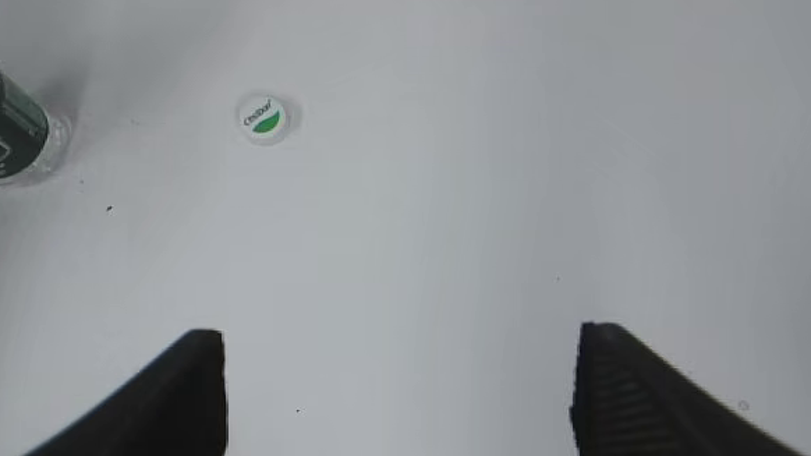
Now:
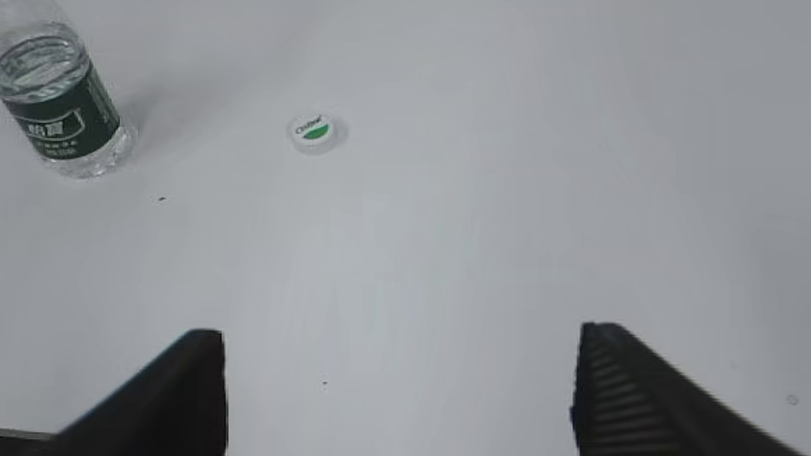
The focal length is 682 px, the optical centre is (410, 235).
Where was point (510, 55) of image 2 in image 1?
[478, 3]
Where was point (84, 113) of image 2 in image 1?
[6, 139]
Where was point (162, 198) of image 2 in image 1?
[109, 207]
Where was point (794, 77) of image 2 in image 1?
[789, 25]
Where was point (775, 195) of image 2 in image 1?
[750, 180]
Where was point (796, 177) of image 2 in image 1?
[774, 157]
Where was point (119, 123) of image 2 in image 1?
[48, 127]
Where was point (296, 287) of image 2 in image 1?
[259, 309]
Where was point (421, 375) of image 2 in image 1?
[388, 399]
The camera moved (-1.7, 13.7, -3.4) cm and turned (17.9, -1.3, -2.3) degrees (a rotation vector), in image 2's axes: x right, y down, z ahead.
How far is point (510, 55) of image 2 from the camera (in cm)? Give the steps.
Same point in image 1: (478, 3)
Lens distortion: small
Corrected for the turn = (478, 3) rotated by (-17.9, 1.3, 2.3) degrees = (494, 227)
Disparity in y = 227 - 55 = 172 px
Pixels from centre = 227 - 235 = -8 px
Depth = (focal length · move down - pixels from centre · move ahead) / disparity = (682 · 13.7 - (-8) · (-3.4)) / 172 = (9343.4 - 27.2) / 172 = 9316.2 / 172 = 54.2 cm
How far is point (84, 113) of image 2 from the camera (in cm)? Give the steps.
Same point in image 1: (6, 139)
Lens distortion: small
Corrected for the turn = (6, 139) rotated by (-17.9, 1.3, 2.3) degrees = (26, 338)
Disparity in y = 338 - 113 = 225 px
Pixels from centre = 338 - 235 = 103 px
Depth = (focal length · move down - pixels from centre · move ahead) / disparity = (682 · 13.7 - 103 · (-3.4)) / 225 = (9343.4 - (-350.2)) / 225 = 9693.6 / 225 = 43.1 cm
